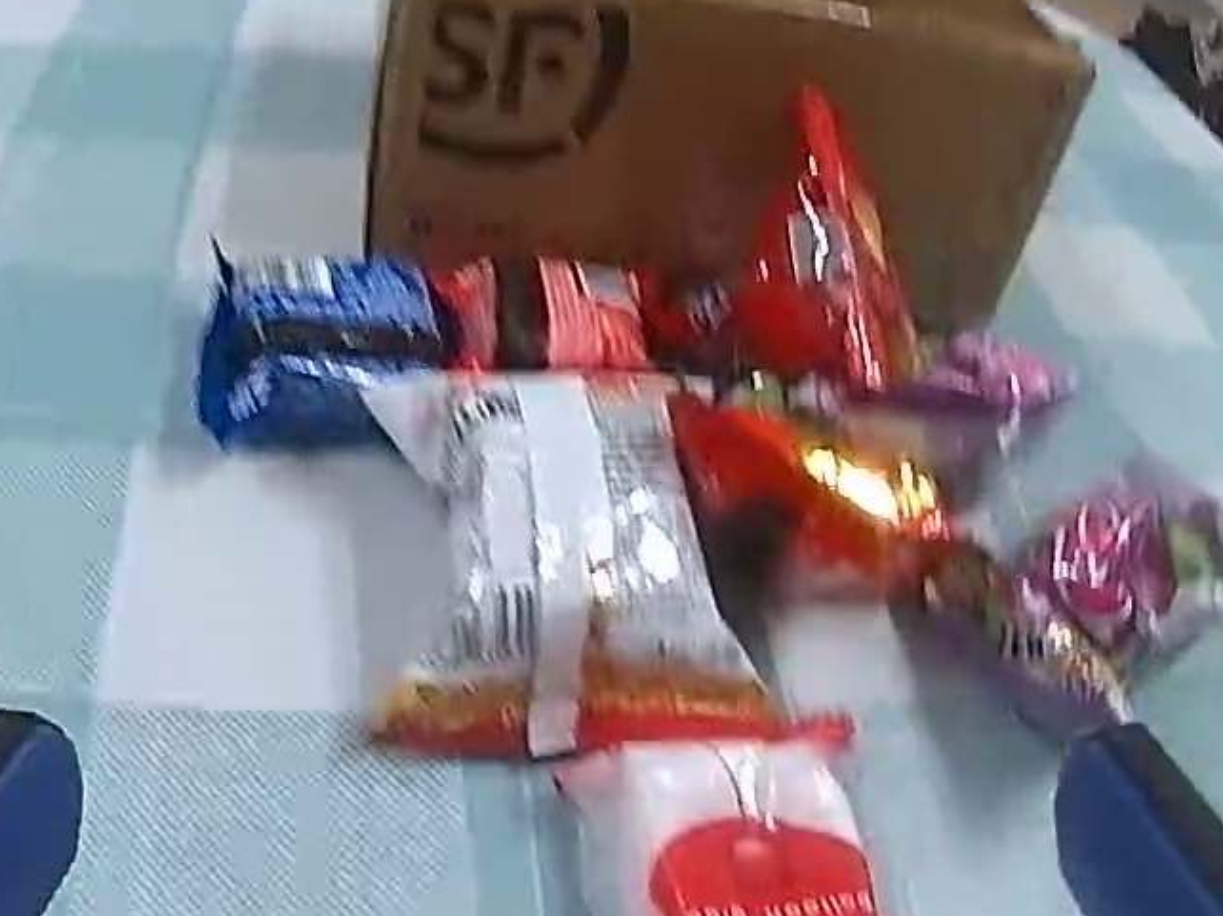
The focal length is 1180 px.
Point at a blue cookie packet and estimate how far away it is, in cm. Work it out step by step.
Location: (298, 343)
Edges: (200, 352), (450, 352)
Apparent span = 450 − 200 = 250 px
Physical span ≈ 6.4 cm
Depth = focal length × physical span / apparent span = 1180 × 6.4 / 250 = 30.2 cm
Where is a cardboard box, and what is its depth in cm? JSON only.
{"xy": [604, 16], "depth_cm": 30.2}
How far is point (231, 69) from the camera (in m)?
0.44
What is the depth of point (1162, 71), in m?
1.75
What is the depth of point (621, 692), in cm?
23.7
